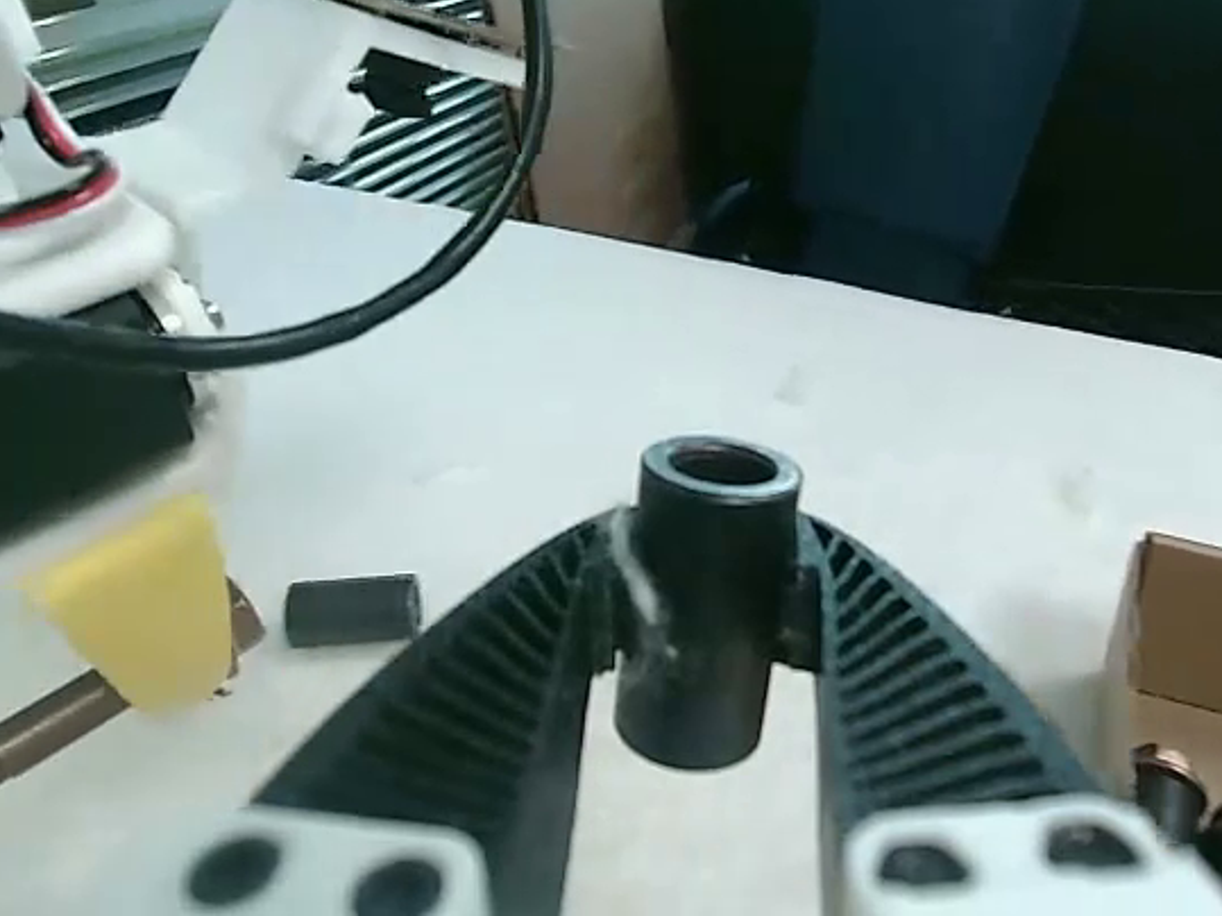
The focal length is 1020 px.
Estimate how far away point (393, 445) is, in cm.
37.9
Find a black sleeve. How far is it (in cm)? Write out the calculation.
Position in the image: (715, 690)
Opposite edges: (700, 770), (706, 436)
Span in the image = √((706 − 700)² + (770 − 436)²) = 334 px
Actual span ≈ 4.2 cm
Distance from the camera = focal length × actual span ÷ span in the image = 1020 × 4.2 ÷ 334 = 12.8 cm
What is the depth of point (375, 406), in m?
0.401
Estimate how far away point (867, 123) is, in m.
0.515
